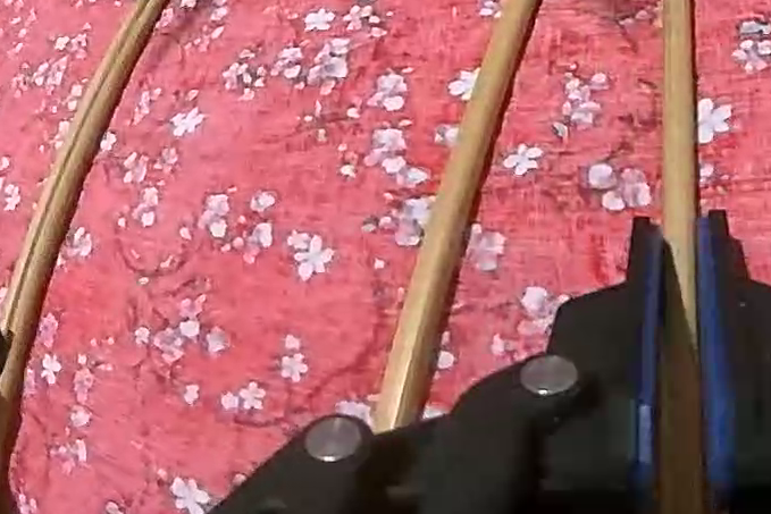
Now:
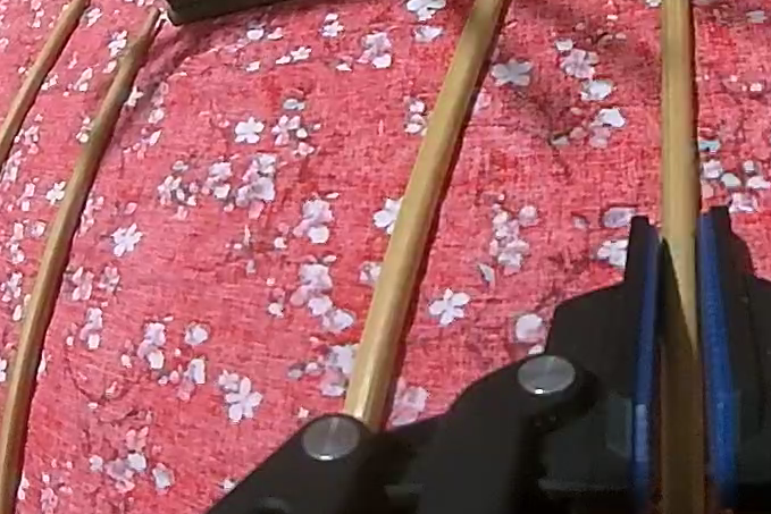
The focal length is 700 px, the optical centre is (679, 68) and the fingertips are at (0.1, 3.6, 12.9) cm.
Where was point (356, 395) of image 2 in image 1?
[430, 247]
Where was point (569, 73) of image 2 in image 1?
out of view
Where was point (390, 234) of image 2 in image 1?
[465, 101]
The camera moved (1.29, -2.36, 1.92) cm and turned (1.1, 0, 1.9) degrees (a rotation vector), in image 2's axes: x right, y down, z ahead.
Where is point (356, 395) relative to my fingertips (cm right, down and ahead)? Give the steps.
Match in image 1: (430, 247)
Lens distortion: too large to triangulate
Depth ≈ 11.2 cm
Right of the camera ≈ -6.1 cm
Down from the camera ≈ 6.2 cm
Offset = (right, down, depth) − fingertips = (-6.1, 6.2, 11.2) − (0.1, 3.6, 12.9) = (-6.2, 2.6, -1.7) cm
Is that point where the fingertips would close? no
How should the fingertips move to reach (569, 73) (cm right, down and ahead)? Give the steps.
Match in image 1: out of view, so can't triangulate
Depth ≈ 16.3 cm
Right of the camera = (x − centre x) × depth ÷ focal length = (569 − 679) × 16.3 ÷ 700 = -2.6 cm
Down from the camera = (y − centre y) × depth ÷ focal length = (73 − 68) × 16.3 ÷ 700 = 0.1 cm
Offset = (right, down, depth) − fingertips = (-2.6, 0.1, 16.3) − (0.1, 3.6, 12.9) = (-2.7, -3.5, 3.4) cm
Is that point where the fingertips would close? no
